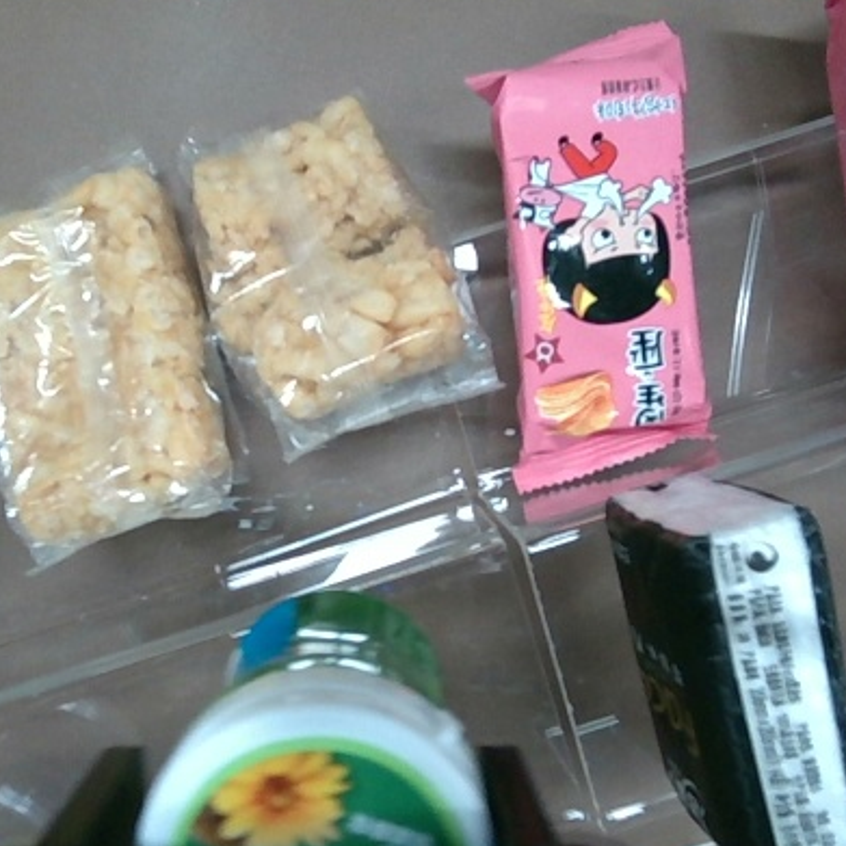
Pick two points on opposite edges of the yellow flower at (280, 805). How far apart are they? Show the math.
True size ~ 1.9 cm
Endpoints: (220, 824), (346, 786)
Size in the image = sqrt((346 - 220)**2 + (824 - 786)**2) = 132 px
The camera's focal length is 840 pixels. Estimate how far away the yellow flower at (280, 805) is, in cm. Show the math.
Distance = focal length * true size / size in the image = 840 * 1.9 / 132 = 12.1 cm
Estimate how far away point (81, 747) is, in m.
0.295
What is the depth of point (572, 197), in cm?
21.8
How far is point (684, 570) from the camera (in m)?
0.155
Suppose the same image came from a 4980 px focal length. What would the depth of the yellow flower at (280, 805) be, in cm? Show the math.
Distance = focal length * true size / size in the image = 4980 * 1.9 / 132 = 71.7 cm
